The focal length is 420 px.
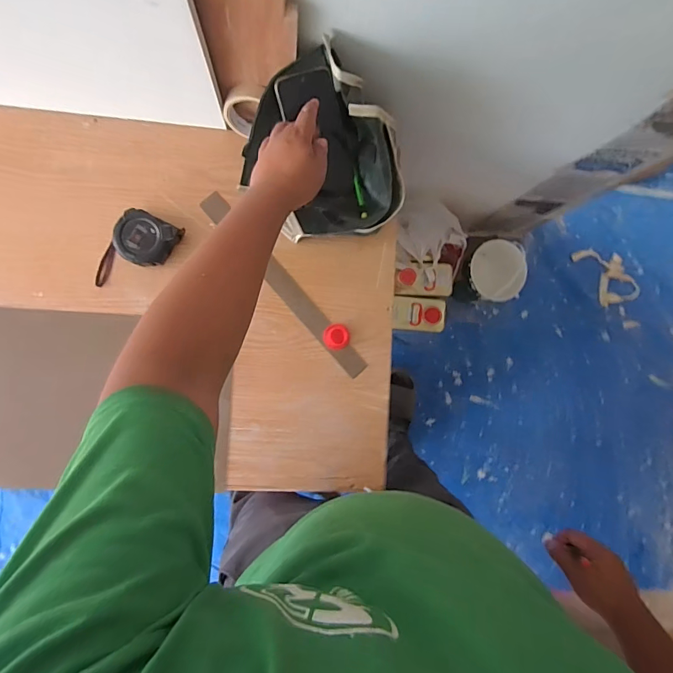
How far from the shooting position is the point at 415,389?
1349mm

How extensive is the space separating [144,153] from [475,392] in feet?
3.703

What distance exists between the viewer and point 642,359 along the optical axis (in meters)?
1.396

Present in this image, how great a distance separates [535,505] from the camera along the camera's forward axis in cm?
135.9

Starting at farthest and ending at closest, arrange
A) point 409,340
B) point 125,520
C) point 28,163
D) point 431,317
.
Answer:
point 409,340 → point 431,317 → point 28,163 → point 125,520

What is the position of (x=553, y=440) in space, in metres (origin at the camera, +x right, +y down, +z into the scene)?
(0.719, 0.343, 1.376)

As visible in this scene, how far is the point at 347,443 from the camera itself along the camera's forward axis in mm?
693

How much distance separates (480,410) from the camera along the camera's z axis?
1.354 m

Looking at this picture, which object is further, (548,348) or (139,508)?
(548,348)

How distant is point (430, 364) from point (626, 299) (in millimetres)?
727

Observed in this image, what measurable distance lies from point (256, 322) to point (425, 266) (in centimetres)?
57.1

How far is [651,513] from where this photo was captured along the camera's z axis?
4.551ft

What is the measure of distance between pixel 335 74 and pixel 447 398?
1.035 meters

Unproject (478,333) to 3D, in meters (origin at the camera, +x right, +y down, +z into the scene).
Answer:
(0.461, -0.010, 1.352)

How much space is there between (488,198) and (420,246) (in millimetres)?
208

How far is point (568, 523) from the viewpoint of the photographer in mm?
1355

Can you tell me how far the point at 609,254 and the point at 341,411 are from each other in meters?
1.279

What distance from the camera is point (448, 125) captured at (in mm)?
865

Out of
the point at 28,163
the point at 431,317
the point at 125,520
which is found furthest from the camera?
the point at 431,317

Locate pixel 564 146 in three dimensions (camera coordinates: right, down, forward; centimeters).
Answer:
(44.7, -37.1, 81.2)

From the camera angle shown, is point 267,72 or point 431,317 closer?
point 267,72

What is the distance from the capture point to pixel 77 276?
2.160 ft

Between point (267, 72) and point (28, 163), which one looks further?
point (28, 163)
